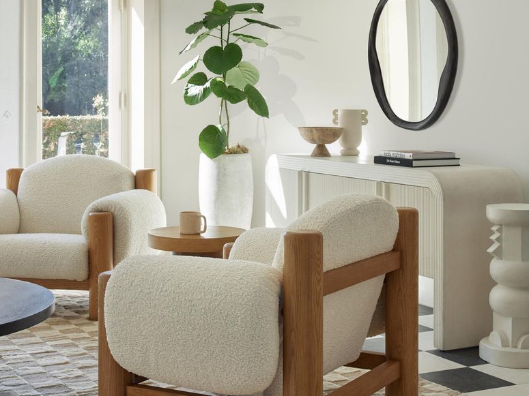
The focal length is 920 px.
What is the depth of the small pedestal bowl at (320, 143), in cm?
505.9
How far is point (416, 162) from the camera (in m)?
4.086
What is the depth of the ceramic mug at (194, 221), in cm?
438.7
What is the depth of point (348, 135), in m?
5.020
